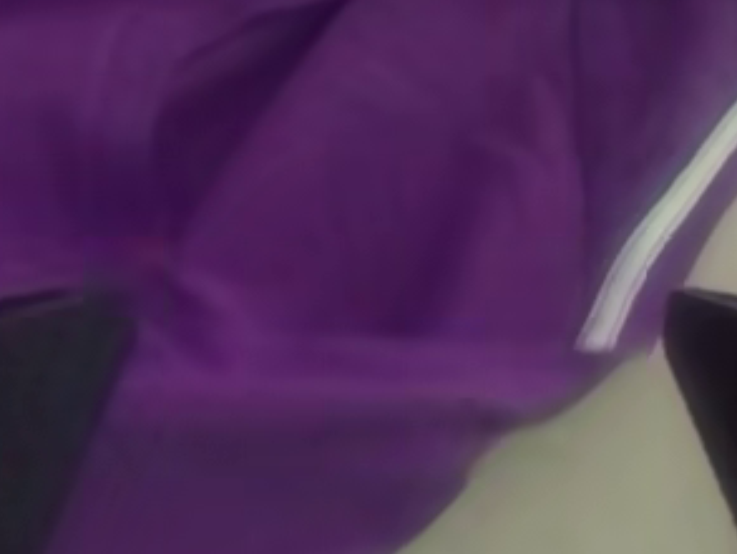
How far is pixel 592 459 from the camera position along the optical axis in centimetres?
21.2

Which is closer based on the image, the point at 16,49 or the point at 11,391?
the point at 11,391

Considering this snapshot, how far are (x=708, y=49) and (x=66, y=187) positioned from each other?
17.3 cm

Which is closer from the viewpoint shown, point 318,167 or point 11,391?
point 11,391

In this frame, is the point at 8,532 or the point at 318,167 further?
the point at 318,167

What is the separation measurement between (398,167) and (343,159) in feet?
0.04

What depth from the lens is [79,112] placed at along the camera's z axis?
0.20 metres

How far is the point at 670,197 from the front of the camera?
0.22 meters

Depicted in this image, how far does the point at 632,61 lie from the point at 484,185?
5.6 cm

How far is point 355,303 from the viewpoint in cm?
20.0

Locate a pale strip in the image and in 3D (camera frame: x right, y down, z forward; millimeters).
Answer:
(692,185), at (88, -23, 222)

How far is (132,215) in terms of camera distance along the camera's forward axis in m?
0.20

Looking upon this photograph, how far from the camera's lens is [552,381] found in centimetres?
20.2

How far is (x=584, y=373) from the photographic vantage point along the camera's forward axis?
20.8 cm

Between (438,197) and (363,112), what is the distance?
27 mm

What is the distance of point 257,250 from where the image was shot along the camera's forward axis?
0.639ft

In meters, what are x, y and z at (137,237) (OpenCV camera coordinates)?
(-0.054, -0.008, 0.198)

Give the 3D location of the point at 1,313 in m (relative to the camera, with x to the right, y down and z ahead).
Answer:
(-0.035, 0.005, 0.079)
